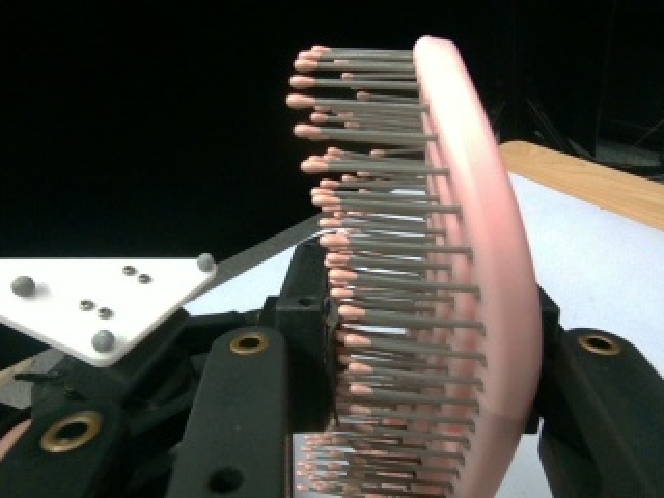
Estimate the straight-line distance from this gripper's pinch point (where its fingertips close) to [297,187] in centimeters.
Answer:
122.7

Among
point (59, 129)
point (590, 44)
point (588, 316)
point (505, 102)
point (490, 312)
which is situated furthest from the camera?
point (505, 102)

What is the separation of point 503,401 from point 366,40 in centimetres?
127.0

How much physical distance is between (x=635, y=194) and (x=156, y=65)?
36.81 inches

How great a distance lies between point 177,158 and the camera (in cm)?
110.6

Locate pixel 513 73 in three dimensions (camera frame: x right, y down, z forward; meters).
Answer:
(0.560, -0.540, 1.358)

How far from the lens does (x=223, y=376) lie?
0.064 m

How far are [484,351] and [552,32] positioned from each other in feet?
4.985

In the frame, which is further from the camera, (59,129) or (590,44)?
(590,44)

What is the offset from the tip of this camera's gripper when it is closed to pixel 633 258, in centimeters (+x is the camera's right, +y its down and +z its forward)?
(24.4, 0.2, 26.0)

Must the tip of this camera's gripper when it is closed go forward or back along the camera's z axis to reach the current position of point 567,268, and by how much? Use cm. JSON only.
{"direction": "forward", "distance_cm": 27.1}

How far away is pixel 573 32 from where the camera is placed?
125.6cm

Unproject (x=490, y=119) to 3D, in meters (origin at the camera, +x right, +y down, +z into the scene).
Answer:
(0.533, -0.435, 1.484)

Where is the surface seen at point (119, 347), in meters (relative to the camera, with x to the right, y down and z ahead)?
(-0.071, 0.033, 0.155)

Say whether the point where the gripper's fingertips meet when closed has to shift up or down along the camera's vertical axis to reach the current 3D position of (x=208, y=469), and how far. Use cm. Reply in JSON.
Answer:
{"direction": "down", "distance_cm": 1.7}

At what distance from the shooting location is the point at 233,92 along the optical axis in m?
1.091

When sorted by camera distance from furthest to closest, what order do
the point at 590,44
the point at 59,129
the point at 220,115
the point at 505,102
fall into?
the point at 505,102, the point at 590,44, the point at 220,115, the point at 59,129

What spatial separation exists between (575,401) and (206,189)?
46.73 inches

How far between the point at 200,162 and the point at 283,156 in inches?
8.86

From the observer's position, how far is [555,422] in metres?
0.071

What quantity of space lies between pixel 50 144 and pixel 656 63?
1580mm

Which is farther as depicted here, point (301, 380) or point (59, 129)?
point (59, 129)

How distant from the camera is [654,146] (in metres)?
1.421

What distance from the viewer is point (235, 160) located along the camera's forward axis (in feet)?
3.883

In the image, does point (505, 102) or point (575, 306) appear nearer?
point (575, 306)

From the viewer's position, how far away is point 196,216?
1207 millimetres

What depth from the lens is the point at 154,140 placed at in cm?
105.8
